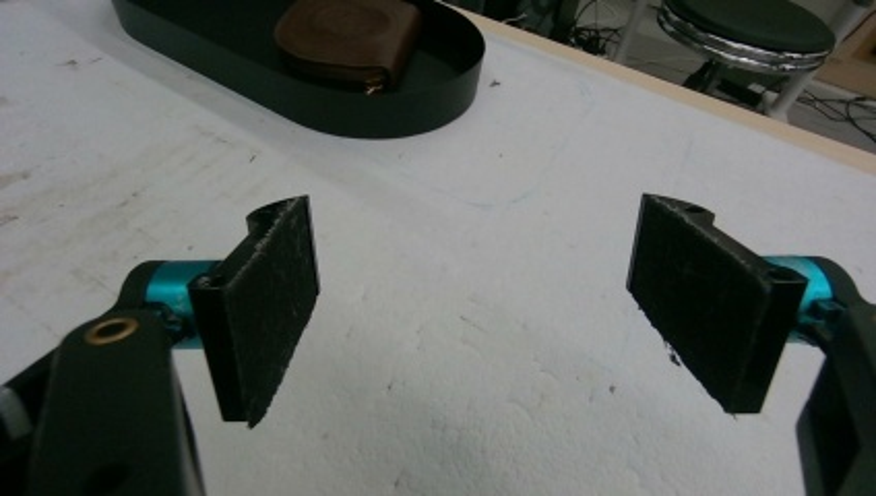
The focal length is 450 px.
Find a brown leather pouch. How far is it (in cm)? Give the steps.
Location: (348, 36)
Edges: (277, 47), (414, 47)
Apparent size = 414 - 277 = 137 px
Physical size ≈ 9.1 cm
Distance = focal length * physical size / apparent size = 450 * 9.1 / 137 = 29.9 cm
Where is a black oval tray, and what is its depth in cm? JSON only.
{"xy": [414, 102], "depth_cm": 25.6}
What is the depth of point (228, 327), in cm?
7.1
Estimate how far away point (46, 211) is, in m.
0.205
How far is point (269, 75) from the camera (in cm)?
25.9
